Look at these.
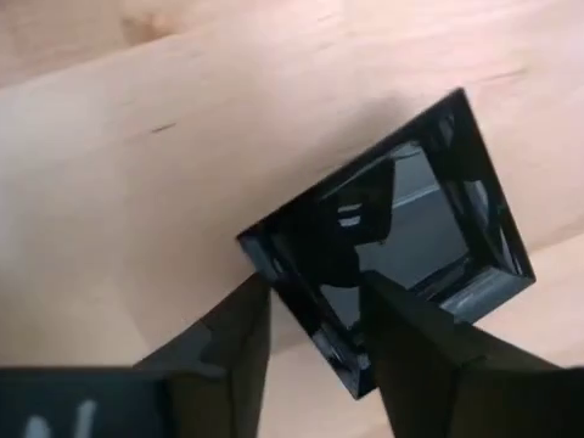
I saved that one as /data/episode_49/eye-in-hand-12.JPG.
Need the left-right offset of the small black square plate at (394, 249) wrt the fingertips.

19mm right.

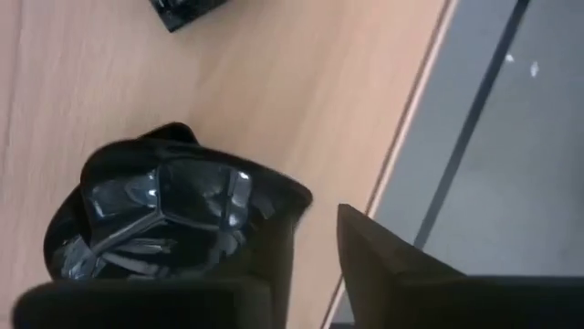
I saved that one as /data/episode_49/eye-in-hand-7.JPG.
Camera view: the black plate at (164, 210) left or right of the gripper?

Left.

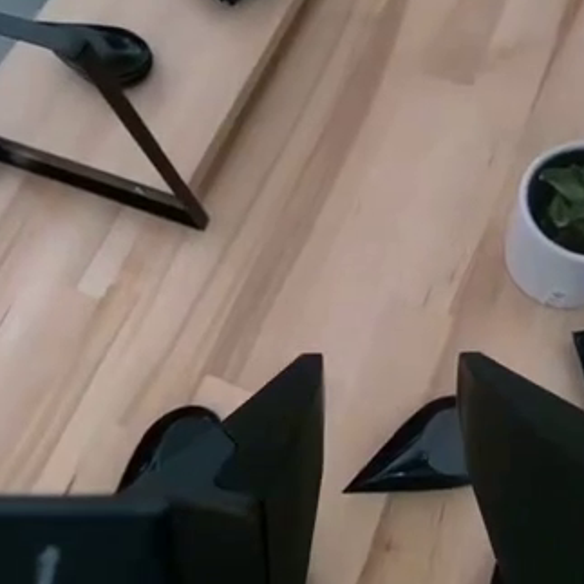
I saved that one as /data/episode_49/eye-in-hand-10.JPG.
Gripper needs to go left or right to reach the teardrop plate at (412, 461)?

Right.

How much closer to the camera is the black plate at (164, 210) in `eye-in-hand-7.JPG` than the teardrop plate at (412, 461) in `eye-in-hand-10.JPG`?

218mm.

